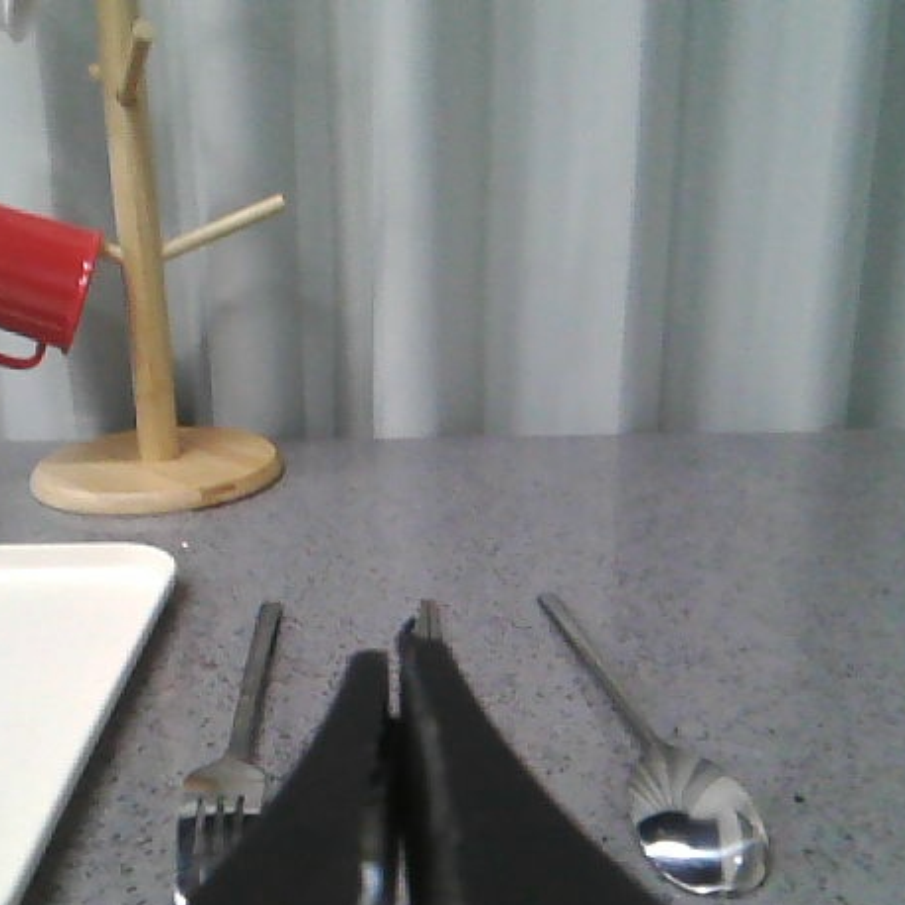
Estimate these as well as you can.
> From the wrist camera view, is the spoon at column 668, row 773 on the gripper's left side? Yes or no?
No
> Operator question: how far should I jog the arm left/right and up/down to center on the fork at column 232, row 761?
Left by 0.049 m / down by 0.118 m
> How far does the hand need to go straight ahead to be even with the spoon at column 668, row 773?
About 0.143 m
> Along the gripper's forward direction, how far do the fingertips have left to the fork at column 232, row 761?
About 0.141 m
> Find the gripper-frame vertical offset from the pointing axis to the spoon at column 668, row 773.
Down by 0.122 m
